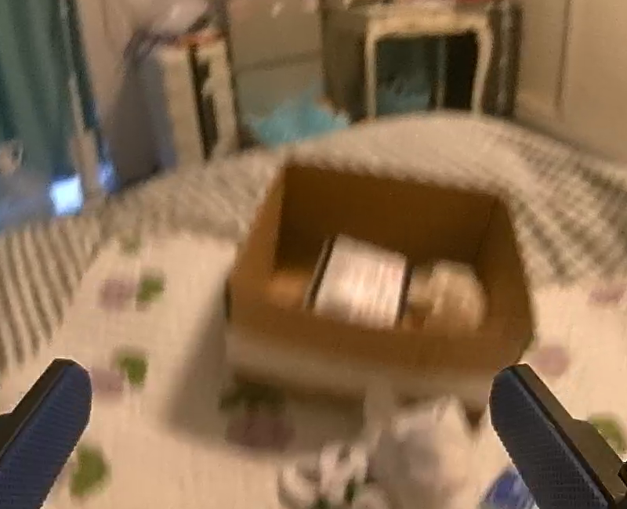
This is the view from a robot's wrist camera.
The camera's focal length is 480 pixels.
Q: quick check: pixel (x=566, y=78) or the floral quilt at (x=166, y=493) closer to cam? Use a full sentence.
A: Looking at pixel (x=566, y=78) and the floral quilt at (x=166, y=493), the camera sits closer to the floral quilt at (x=166, y=493).
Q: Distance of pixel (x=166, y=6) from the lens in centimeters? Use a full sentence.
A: The camera is separated from pixel (x=166, y=6) by 165.2 cm.
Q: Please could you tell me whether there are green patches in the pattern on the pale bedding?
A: Yes, the pale bedding has green patches in its pattern.
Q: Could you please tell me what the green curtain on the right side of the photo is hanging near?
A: Actually, the teal curtain-like fabric is on the left side of the photo, not the right.
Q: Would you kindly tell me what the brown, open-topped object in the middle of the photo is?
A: It is an open cardboard box.
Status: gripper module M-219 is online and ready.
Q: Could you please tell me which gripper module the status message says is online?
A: The status message says that gripper module M-219 is online.
